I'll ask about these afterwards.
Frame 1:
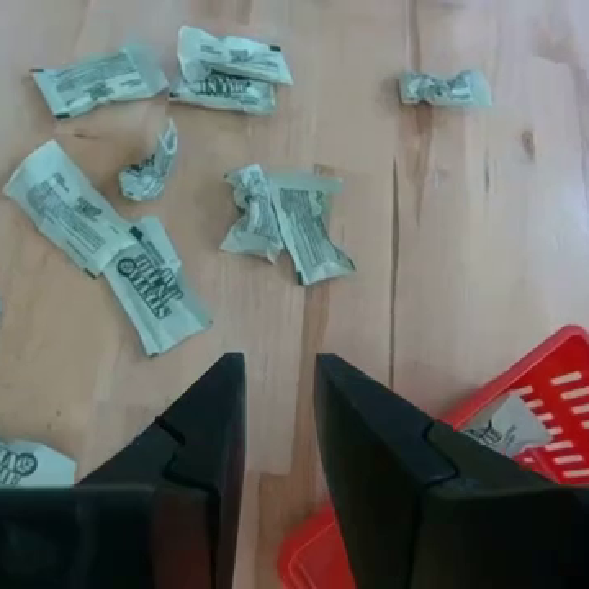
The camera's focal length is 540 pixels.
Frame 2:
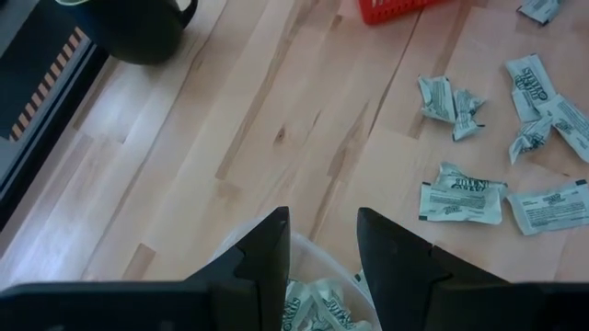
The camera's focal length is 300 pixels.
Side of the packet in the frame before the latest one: left.
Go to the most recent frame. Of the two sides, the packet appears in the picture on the right.
